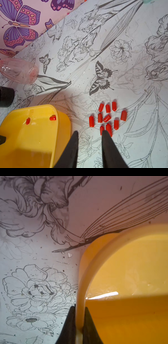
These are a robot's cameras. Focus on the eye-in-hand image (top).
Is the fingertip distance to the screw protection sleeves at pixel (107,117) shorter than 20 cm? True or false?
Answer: true
